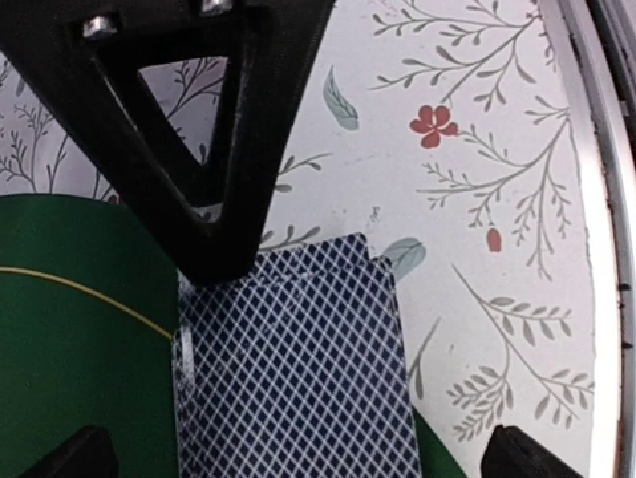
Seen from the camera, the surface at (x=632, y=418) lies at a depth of 13.7cm.
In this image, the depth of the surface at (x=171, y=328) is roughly 15.5cm.
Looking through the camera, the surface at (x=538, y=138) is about 15.7cm away.
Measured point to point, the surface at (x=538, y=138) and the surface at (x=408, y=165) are 5.3cm apart.
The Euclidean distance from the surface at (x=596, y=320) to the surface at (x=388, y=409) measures 8.5cm.
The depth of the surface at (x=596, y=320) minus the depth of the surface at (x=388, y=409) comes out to 2.9cm.
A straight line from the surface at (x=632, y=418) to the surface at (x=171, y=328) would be 17.9cm long.
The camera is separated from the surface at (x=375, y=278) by 12.0cm.
